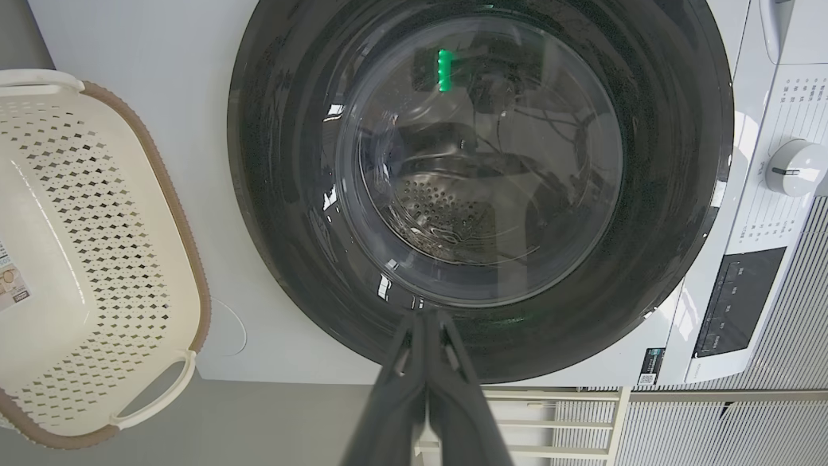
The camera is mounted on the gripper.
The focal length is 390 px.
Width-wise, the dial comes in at 4.8 centimetres.
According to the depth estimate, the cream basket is 40.4 centimetres from the camera.
